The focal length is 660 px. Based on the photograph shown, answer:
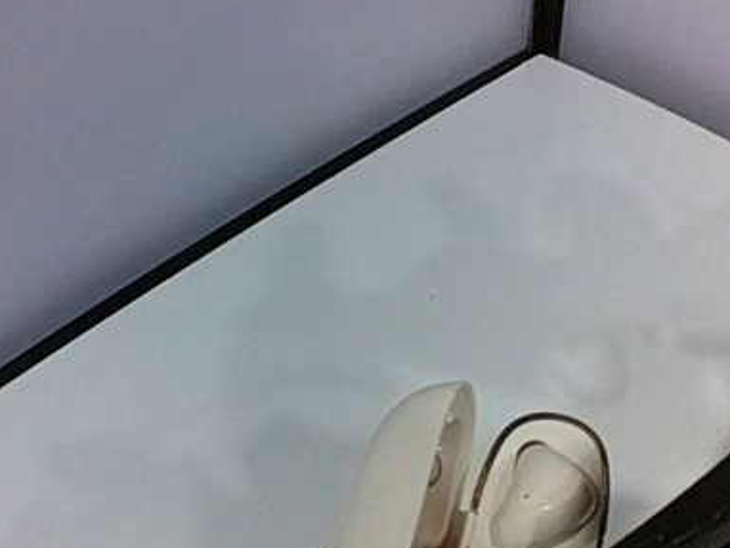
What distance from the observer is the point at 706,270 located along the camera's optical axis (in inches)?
20.62

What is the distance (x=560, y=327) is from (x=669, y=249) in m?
0.143

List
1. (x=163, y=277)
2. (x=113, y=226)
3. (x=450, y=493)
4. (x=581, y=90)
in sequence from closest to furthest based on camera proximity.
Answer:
1. (x=450, y=493)
2. (x=113, y=226)
3. (x=163, y=277)
4. (x=581, y=90)

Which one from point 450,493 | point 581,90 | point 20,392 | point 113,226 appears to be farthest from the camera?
point 581,90

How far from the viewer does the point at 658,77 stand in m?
0.742

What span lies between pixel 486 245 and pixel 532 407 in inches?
6.49

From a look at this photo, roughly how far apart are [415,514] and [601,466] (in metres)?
0.038

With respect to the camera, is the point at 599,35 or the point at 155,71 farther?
the point at 599,35

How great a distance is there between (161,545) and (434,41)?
22.09 inches

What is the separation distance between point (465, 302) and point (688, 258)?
21.0 cm

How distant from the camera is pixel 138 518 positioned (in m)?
0.401

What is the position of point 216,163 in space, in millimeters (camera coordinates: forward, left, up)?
(565, 131, 98)

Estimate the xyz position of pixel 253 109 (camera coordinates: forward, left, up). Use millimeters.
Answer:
(562, 98, 145)

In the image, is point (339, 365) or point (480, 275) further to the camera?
point (480, 275)

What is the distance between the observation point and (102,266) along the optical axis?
0.534 metres

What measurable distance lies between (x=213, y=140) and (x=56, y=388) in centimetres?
24.8

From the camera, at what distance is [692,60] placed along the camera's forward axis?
0.690 metres

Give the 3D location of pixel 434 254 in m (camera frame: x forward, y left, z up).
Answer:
(0.554, -0.059, 0.016)

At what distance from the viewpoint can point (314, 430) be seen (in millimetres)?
446

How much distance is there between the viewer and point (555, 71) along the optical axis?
0.759 meters

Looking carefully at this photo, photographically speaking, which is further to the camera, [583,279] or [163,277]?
[163,277]

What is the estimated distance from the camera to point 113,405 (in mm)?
464

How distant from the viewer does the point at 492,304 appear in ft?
1.688
